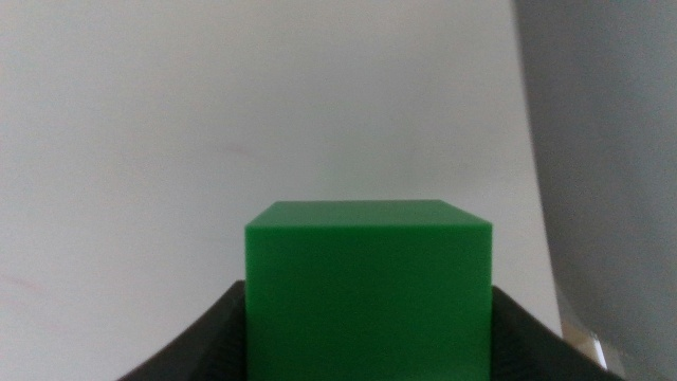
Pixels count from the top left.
how far away is the green cube near <369, 286> from the camera in this shot
Give it in inches. Tell me briefly.
Answer: The depth of the green cube near <369, 286> is 4 inches.
how far away is the spot at <662, 175> from the camera in this shot
Give it in inches. Tell me briefly.
Answer: The depth of the spot at <662, 175> is 12 inches.
how far away is the spot at <158, 325> from the camera in this shot
Give it in inches. Tell me briefly.
Answer: The depth of the spot at <158, 325> is 8 inches.
how far away is the spot at <17, 218> from the camera in this shot
Give it in inches. Tell me briefly.
Answer: The depth of the spot at <17, 218> is 7 inches.
how far away is the spot at <229, 314> from the camera in this shot
Give it in inches. Tell me briefly.
Answer: The depth of the spot at <229, 314> is 4 inches.
